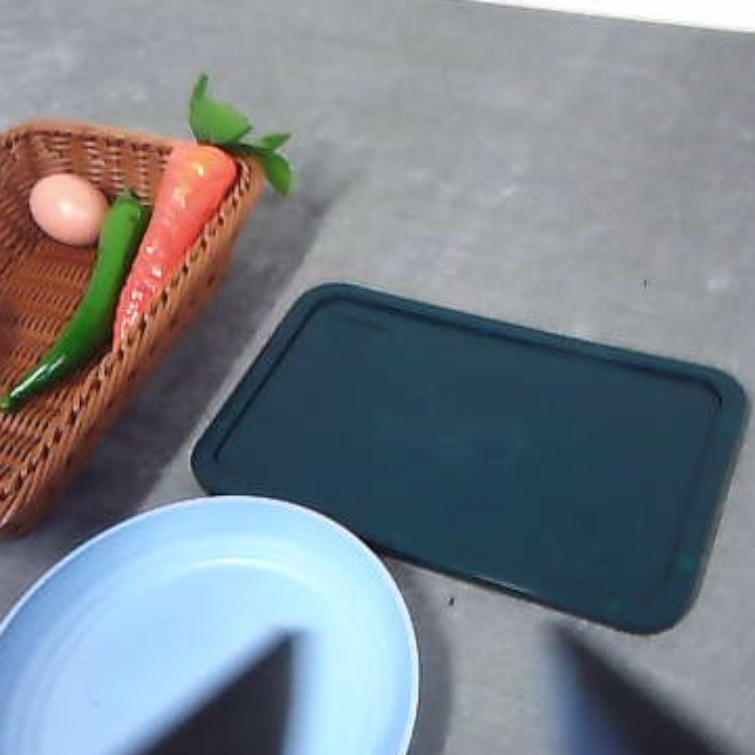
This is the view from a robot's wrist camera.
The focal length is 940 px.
How does the arm need to move the fingertips, in the gripper frame, to reach the plate located at <187, 695> (m)? Just the number. Positive means right and down and forward.
Answer: [-0.108, 0.198, 0.254]
